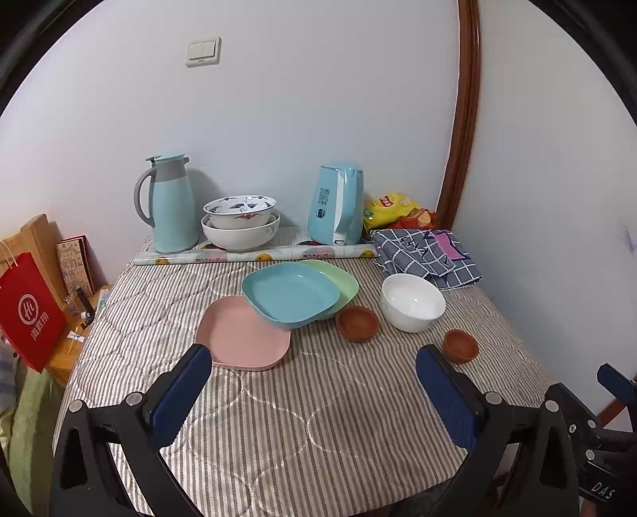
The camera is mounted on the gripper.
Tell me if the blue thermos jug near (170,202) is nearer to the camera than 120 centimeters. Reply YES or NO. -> YES.
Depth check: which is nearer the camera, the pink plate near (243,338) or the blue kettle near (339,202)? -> The nearer to the camera, of the pink plate near (243,338) and the blue kettle near (339,202), is the pink plate.
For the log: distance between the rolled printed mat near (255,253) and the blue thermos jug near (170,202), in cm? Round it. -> As the crow flies, the rolled printed mat near (255,253) to the blue thermos jug near (170,202) is 24 centimeters.
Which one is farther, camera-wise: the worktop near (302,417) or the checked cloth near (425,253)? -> Ranking the worktop near (302,417) and the checked cloth near (425,253) by depth, the farther comes out as the checked cloth.
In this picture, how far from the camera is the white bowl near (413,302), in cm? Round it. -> The white bowl near (413,302) appears at a camera distance of 44 centimeters.
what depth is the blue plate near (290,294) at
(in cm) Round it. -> The camera's distance to the blue plate near (290,294) comes out to 42 centimeters.
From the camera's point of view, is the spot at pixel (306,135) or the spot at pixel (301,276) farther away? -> Of the spot at pixel (301,276) and the spot at pixel (306,135), the more remote from the camera is the spot at pixel (306,135).
